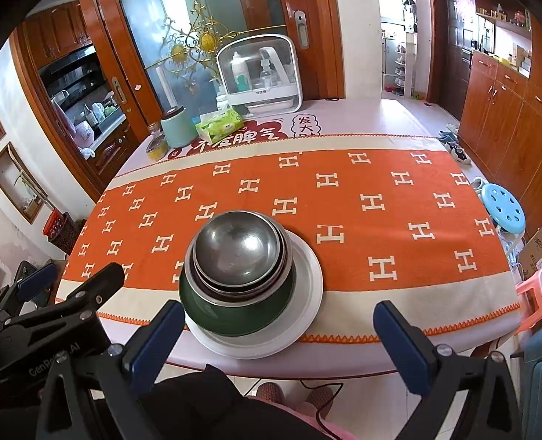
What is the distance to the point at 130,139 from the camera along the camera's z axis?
1.598 meters

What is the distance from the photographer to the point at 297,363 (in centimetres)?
25.2

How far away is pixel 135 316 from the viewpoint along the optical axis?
1.092 ft

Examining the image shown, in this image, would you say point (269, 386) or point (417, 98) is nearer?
point (269, 386)

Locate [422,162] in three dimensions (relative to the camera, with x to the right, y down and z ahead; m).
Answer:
(0.366, -0.148, 0.447)

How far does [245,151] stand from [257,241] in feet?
1.259

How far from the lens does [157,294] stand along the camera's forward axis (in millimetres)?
357

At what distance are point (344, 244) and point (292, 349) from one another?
0.607 feet

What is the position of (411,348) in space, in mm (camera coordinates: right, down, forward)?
(59, 53, 69)

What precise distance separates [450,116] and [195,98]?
9.895 feet

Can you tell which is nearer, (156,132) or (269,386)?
(269,386)

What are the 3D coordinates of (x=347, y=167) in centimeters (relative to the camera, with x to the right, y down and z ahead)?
(17.1, -12.2, 47.8)

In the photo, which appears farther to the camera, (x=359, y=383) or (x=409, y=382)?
(x=359, y=383)

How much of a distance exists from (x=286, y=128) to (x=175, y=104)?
485 millimetres

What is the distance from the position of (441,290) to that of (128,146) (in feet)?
6.989

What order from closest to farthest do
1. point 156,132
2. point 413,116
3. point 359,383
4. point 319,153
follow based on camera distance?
point 319,153 → point 413,116 → point 359,383 → point 156,132

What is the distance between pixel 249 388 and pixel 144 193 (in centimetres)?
89.0

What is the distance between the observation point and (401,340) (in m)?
0.079

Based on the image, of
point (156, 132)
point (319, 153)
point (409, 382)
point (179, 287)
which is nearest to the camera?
point (409, 382)

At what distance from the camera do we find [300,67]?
69.4 cm

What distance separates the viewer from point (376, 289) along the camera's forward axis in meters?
0.293

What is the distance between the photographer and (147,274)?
391 millimetres

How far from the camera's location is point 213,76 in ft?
2.436
